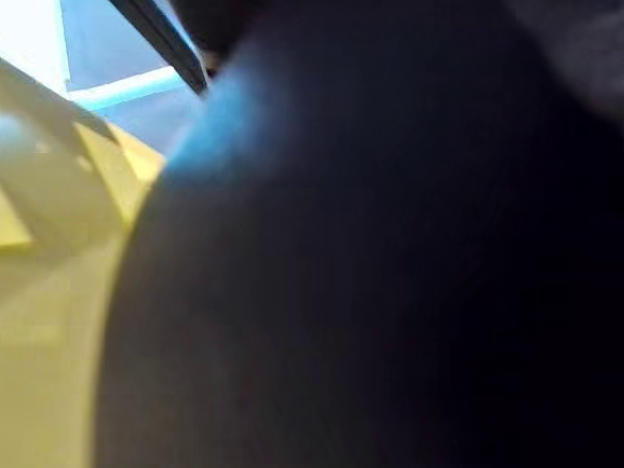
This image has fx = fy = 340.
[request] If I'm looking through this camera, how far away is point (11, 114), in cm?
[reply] roughly 9.2 cm
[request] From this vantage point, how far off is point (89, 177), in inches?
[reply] roughly 4.0 in
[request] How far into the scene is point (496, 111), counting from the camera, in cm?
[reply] roughly 4.2 cm
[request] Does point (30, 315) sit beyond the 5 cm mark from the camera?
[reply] yes
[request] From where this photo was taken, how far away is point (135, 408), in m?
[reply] roughly 0.050 m
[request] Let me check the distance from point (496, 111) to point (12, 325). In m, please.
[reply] roughly 0.095 m
